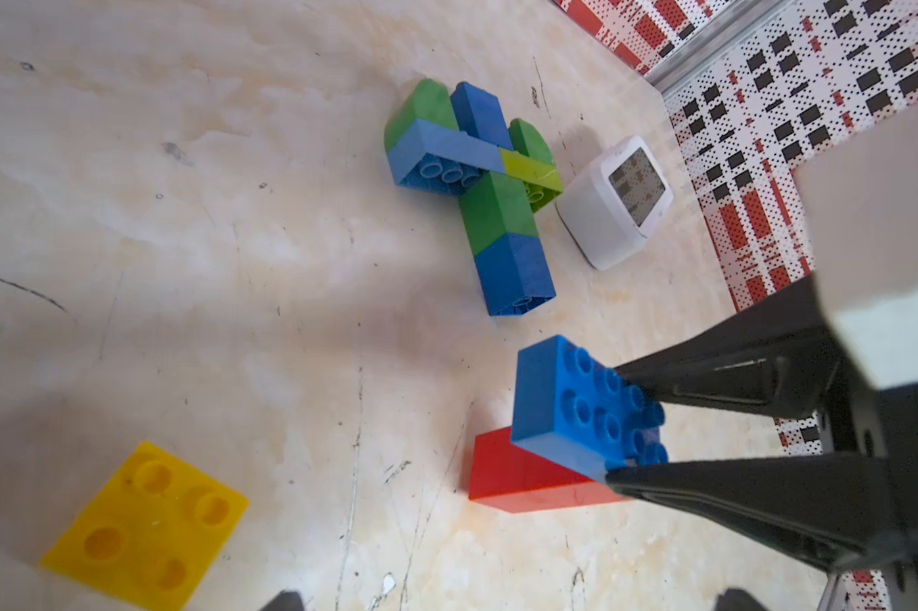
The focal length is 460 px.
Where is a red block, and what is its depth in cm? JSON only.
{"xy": [517, 482], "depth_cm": 20.5}
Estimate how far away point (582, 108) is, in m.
0.483
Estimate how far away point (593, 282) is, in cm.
39.2
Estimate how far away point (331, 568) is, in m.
0.180
